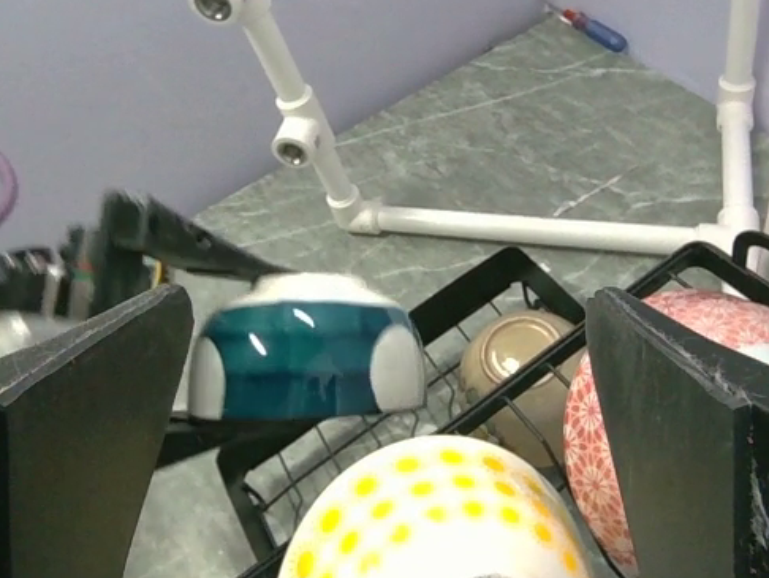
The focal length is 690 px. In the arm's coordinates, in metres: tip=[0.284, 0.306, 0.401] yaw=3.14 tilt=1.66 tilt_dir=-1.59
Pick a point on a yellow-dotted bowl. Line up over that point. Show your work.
Yellow-dotted bowl: pixel (442, 520)
Where the gripper would land: (471, 499)
Error right in the image ≈ -0.009 m
Error up in the image ≈ -0.007 m
Image right, in the arm's axes = (cos(yaw), sin(yaw)) = (cos(3.14), sin(3.14)) = (-1.000, 0.002)
Image up, in the arm's axes = (-sin(yaw), cos(yaw)) = (-0.002, -1.000)
Move = error right × image right + error up × image up = -0.009 × (-1.000, 0.002) + (-0.007) × (-0.002, -1.000) = (0.009, 0.007) m
Target = tip + move = (0.284, 0.306) + (0.009, 0.007) = (0.293, 0.313) m
Length of the move = √(0.009² + 0.007²) = 0.011 m
Already lined up (within 0.02 m)? 0.011 < 0.02, so yes
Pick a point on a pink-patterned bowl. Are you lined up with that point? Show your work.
Pink-patterned bowl: pixel (744, 325)
Where the gripper would land: (471, 499)
Error right in the image ≈ 0.100 m
Error up in the image ≈ 0.051 m
Image right, in the arm's axes = (cos(yaw), sin(yaw)) = (cos(3.14), sin(3.14)) = (-1.000, 0.002)
Image up, in the arm's axes = (-sin(yaw), cos(yaw)) = (-0.002, -1.000)
Move = error right × image right + error up × image up = 0.100 × (-1.000, 0.002) + 0.051 × (-0.002, -1.000) = (-0.100, -0.051) m
Target = tip + move = (0.284, 0.306) + (-0.100, -0.051) = (0.184, 0.255) m
Length of the move = √((-0.100)² + (-0.051)²) = 0.112 m
Lined up (within 0.02 m)? 0.112 ≥ 0.02, so no
